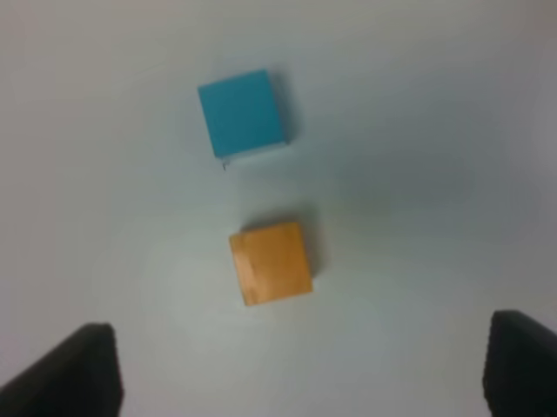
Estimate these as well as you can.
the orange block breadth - 4 centimeters
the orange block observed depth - 30 centimeters
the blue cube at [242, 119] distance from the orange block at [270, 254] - 8 centimeters
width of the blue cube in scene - 4 centimeters
